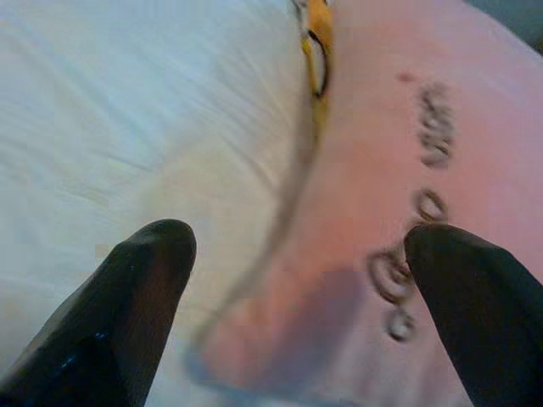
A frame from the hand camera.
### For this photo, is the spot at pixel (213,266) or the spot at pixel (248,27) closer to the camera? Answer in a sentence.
That's the spot at pixel (213,266).

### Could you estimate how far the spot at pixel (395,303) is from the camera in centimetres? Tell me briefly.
Somewhere near 13.4 cm.

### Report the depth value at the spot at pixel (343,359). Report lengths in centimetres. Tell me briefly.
Looks like 13.2 cm.

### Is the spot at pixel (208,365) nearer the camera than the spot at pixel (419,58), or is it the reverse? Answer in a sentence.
It's the spot at pixel (208,365).

